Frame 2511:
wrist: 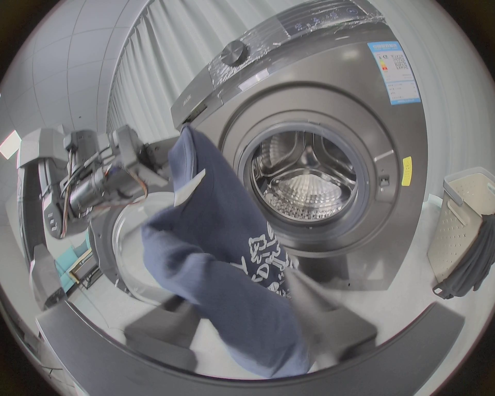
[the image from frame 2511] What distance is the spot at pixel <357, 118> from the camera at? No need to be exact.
166 millimetres

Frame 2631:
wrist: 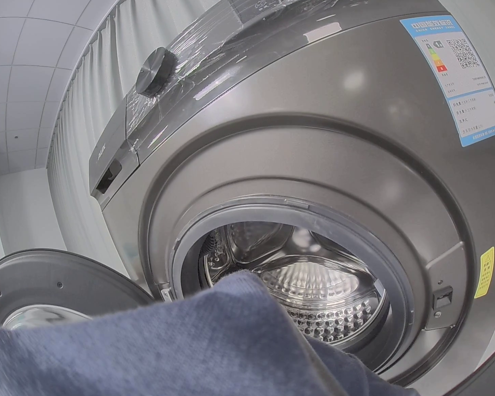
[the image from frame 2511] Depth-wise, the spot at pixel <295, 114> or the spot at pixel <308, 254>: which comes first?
the spot at pixel <295, 114>

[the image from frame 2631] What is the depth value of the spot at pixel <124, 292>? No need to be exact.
225 millimetres

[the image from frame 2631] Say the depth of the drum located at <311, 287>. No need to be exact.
453 millimetres

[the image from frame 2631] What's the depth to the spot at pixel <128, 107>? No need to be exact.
209 millimetres

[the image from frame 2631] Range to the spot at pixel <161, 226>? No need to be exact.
234 millimetres

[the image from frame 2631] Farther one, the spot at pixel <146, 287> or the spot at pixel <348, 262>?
the spot at pixel <348, 262>

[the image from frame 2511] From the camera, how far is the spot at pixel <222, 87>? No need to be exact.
239 millimetres

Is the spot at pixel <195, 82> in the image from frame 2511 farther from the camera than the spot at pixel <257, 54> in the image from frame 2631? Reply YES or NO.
YES

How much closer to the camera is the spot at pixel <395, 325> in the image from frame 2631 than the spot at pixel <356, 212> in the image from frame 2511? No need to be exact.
131 millimetres

